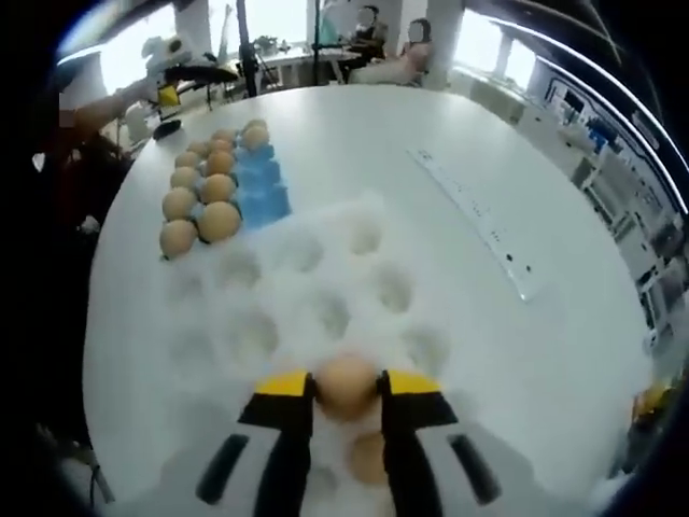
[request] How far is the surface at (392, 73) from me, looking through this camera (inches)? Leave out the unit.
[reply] 58.4
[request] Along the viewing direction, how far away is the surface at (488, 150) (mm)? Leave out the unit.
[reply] 379
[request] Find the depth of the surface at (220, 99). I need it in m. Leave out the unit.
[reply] 1.651
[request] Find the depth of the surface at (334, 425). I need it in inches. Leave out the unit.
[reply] 4.3
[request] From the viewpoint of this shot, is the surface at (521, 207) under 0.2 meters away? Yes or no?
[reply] No.
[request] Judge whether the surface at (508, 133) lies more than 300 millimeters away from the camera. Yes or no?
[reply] Yes.
